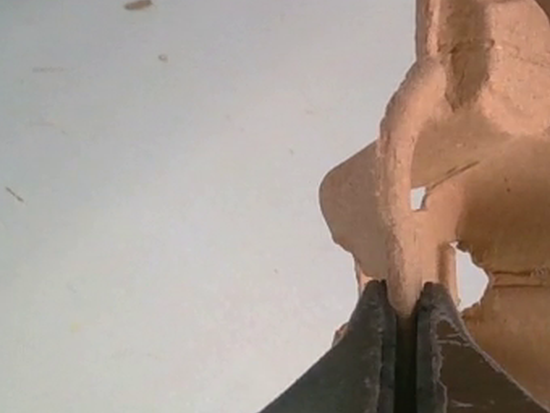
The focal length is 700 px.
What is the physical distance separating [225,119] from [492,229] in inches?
9.40

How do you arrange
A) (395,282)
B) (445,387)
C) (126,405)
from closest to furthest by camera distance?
(445,387), (395,282), (126,405)

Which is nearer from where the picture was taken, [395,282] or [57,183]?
[395,282]

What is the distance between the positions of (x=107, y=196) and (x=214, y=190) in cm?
5.6

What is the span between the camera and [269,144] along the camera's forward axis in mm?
415

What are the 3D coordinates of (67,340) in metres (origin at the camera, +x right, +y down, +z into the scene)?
(-0.104, 0.070, 0.388)

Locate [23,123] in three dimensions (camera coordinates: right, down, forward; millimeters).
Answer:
(-126, -43, 391)

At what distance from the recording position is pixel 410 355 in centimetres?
10.7

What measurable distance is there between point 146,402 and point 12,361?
69 mm

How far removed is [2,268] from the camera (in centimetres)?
38.5

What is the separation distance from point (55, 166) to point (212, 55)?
0.10 m

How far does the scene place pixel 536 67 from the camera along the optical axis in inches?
6.23

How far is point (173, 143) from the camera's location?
1.327 feet

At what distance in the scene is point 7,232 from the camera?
15.22 inches

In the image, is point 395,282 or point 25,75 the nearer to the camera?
point 395,282

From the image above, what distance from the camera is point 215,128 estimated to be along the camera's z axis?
0.41 meters

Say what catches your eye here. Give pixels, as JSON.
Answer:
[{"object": "carrier", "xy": [521, 144]}]

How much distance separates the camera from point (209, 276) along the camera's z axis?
404 mm
